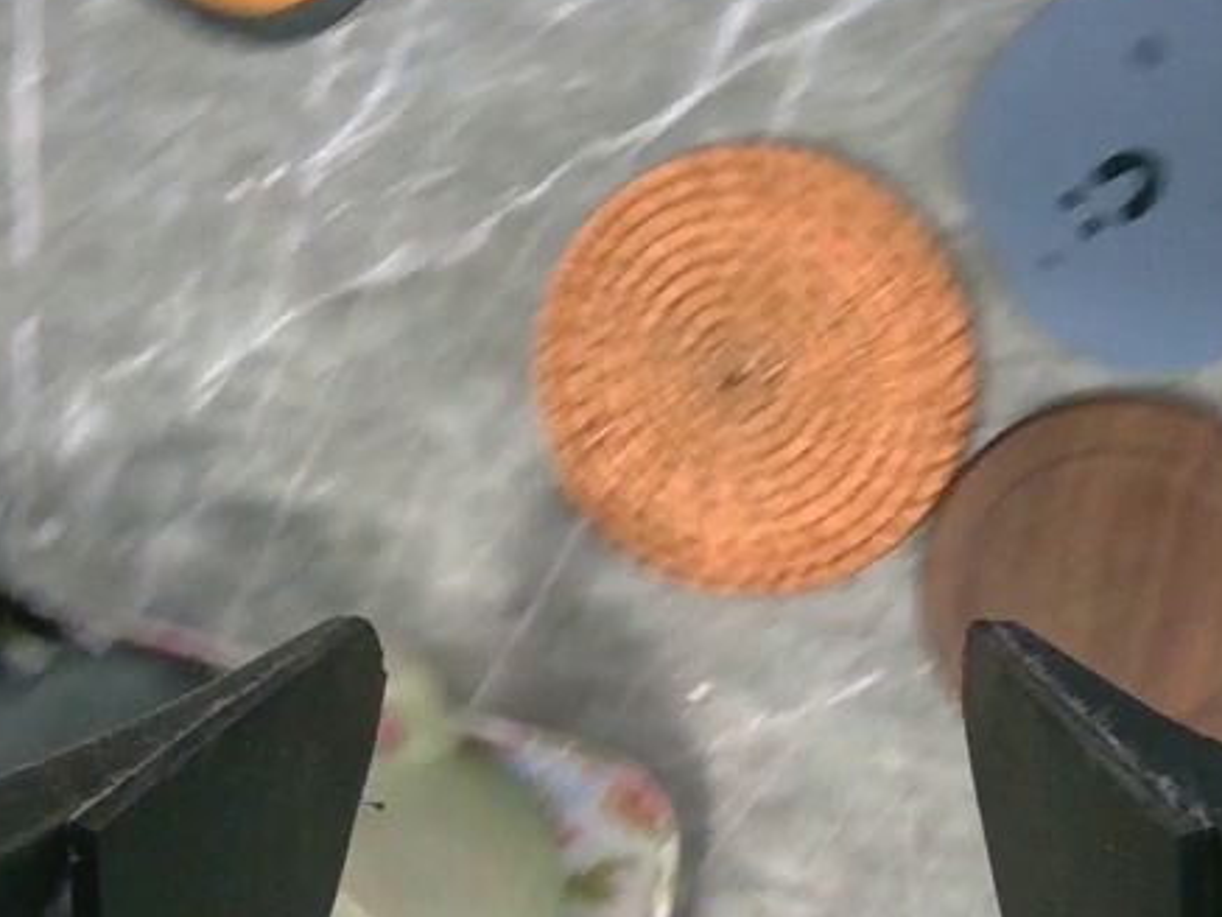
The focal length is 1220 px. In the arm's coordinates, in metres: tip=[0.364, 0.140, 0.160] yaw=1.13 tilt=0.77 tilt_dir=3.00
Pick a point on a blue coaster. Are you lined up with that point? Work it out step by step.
Blue coaster: at (1167, 143)
Where the gripper would land if lowered vertically: (863, 481)
Offset right in the picture ≈ 0.065 m
Offset up in the picture ≈ 0.076 m
Picture right, in the arm's axes = (cos(yaw), sin(yaw)) = (cos(1.13), sin(1.13)) = (0.427, 0.904)
Picture up, in the arm's axes = (-sin(yaw), cos(yaw)) = (-0.904, 0.427)
Move = offset right · picture right + offset up · picture up = 0.065 · (0.427, 0.904) + 0.076 · (-0.904, 0.427) = (-0.041, 0.091) m
Target = tip + move = (0.364, 0.140) + (-0.041, 0.091) = (0.323, 0.231) m
Distance to move = √((-0.041)² + 0.091²) = 0.100 m
Lined up (within 0.02 m)? 0.100 ≥ 0.02, so no
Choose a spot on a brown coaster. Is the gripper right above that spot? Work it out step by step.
Brown coaster: at (756, 325)
Where the gripper would land if lowered vertically: (863, 481)
Offset right in the picture ≈ -0.026 m
Offset up in the picture ≈ 0.036 m
Picture right, in the arm's axes = (cos(yaw), sin(yaw)) = (cos(1.13), sin(1.13)) = (0.427, 0.904)
Picture up, in the arm's axes = (-sin(yaw), cos(yaw)) = (-0.904, 0.427)
Move = offset right · picture right + offset up · picture up = -0.026 · (0.427, 0.904) + 0.036 · (-0.904, 0.427) = (-0.044, -0.008) m
Target = tip + move = (0.364, 0.140) + (-0.044, -0.008) = (0.320, 0.132) m
Distance to move = √((-0.044)² + (-0.008)²) = 0.045 m
Lined up (within 0.02 m)? 0.045 ≥ 0.02, so no
